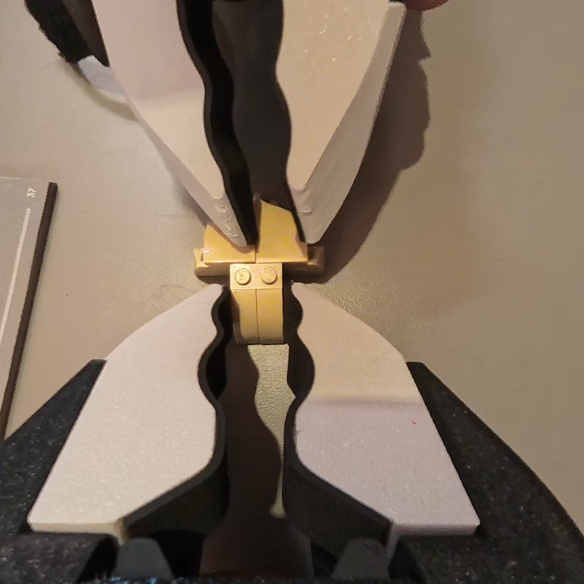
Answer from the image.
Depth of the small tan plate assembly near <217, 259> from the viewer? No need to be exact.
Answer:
The small tan plate assembly near <217, 259> sits 0.13 metres from the camera.
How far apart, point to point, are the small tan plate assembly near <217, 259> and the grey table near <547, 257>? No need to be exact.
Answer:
The distance separating the small tan plate assembly near <217, 259> and the grey table near <547, 257> is roughly 0.11 metres.
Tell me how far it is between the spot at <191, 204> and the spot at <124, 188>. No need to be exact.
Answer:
The estimated distance from the spot at <124, 188> to the spot at <191, 204> is 0.03 metres.
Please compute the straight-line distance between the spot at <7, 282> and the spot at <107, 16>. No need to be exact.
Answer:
As the crow flies, the spot at <7, 282> to the spot at <107, 16> is 0.10 metres.
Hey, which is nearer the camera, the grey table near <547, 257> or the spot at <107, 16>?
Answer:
Between the grey table near <547, 257> and the spot at <107, 16>, the lens is nearest to the spot at <107, 16>.
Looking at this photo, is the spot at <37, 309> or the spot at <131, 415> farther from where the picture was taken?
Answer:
Between the spot at <131, 415> and the spot at <37, 309>, the one that lies farther from the camera is the spot at <37, 309>.
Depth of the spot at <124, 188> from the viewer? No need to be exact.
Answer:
In camera coordinates, the spot at <124, 188> has a depth of 0.16 metres.
